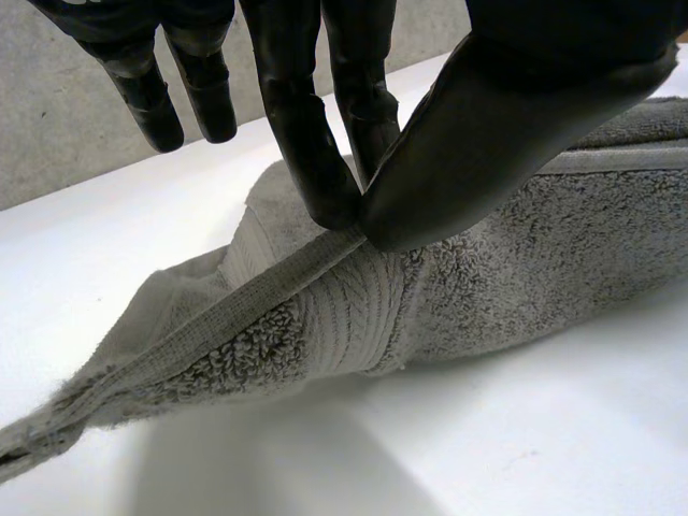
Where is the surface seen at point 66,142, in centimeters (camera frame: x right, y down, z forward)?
(-39.9, -17.0, 59.7)

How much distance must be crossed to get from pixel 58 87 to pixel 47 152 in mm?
90

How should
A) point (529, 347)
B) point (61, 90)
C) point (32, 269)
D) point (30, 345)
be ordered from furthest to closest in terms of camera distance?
point (61, 90), point (32, 269), point (30, 345), point (529, 347)

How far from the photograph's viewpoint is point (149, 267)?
36.3 centimetres

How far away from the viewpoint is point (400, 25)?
33.28 inches

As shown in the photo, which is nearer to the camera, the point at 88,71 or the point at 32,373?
the point at 32,373

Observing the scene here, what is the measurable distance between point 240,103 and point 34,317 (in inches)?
19.86

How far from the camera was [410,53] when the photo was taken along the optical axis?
34.85 inches

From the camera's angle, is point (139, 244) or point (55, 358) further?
point (139, 244)

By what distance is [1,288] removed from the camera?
38.2 centimetres

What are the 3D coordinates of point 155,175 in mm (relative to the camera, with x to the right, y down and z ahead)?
(-261, -118, 579)

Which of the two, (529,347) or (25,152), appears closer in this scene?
(529,347)

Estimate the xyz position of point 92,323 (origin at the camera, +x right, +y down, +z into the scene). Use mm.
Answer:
(-187, 46, 311)

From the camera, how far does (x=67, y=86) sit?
1.885 ft

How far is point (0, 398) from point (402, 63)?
2.844 feet

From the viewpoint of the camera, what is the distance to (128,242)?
413mm

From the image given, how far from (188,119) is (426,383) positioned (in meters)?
0.622

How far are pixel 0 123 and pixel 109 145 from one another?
12.6 centimetres

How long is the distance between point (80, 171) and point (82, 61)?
15.2 cm

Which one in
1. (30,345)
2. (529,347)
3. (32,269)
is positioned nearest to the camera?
(529,347)

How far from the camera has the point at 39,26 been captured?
535mm

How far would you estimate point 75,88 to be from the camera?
1.906 ft

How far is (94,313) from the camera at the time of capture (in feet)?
1.050
